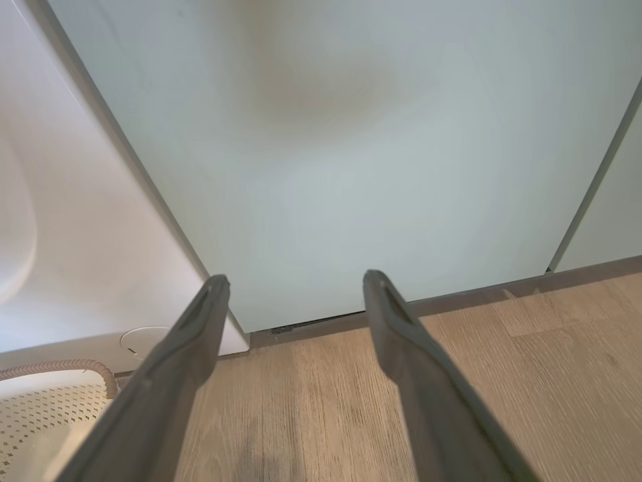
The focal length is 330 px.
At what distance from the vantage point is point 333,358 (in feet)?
1.631

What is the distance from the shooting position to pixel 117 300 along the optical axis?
0.361 meters

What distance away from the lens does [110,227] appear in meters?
0.286

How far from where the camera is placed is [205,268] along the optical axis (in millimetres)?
343

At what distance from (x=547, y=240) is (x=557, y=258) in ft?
0.173

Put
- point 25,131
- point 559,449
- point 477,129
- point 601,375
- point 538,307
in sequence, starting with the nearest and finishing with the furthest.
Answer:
point 25,131 < point 477,129 < point 559,449 < point 601,375 < point 538,307

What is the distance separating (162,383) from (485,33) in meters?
0.274

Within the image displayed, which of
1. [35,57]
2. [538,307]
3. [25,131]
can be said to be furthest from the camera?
[538,307]

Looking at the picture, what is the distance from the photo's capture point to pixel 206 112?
229 mm

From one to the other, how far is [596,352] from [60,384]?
28.54 inches

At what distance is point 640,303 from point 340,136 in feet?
1.813

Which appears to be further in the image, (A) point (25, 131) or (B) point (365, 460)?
(B) point (365, 460)

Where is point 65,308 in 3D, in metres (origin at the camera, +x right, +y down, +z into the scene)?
(-0.300, 0.080, 0.358)

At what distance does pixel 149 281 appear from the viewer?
0.346 m

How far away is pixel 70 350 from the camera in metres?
0.423

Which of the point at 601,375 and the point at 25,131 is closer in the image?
the point at 25,131

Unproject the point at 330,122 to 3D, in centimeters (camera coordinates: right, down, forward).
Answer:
(0.7, -9.1, 25.1)

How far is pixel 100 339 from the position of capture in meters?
0.414

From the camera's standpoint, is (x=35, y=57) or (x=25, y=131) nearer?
(x=35, y=57)

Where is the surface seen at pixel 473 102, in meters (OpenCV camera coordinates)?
(0.118, -0.107, 0.259)

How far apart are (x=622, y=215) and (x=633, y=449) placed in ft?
0.887

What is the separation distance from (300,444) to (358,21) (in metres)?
0.462

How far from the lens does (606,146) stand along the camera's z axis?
312 millimetres
